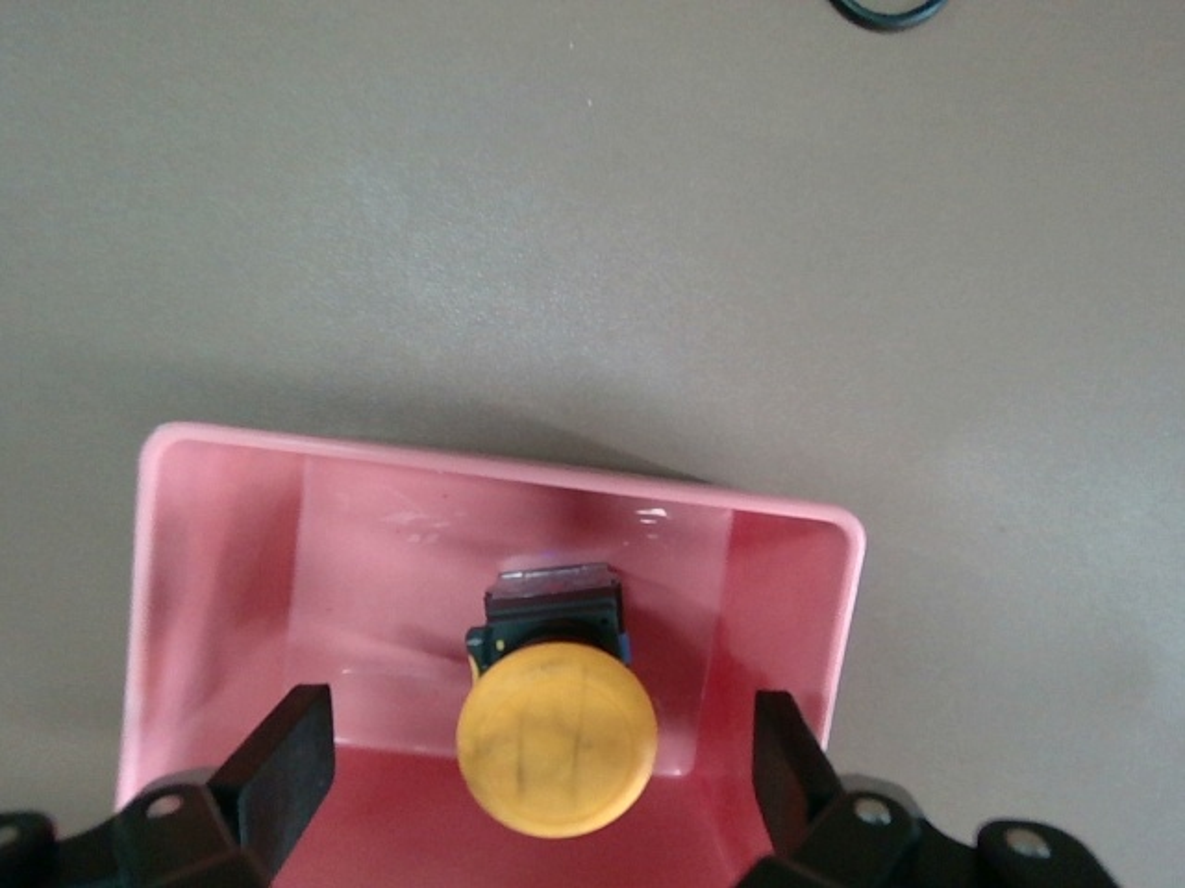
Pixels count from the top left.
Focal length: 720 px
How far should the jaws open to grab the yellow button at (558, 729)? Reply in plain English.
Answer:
Around 1.5 inches across.
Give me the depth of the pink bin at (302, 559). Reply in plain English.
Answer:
The camera is 8.2 inches from the pink bin at (302, 559).
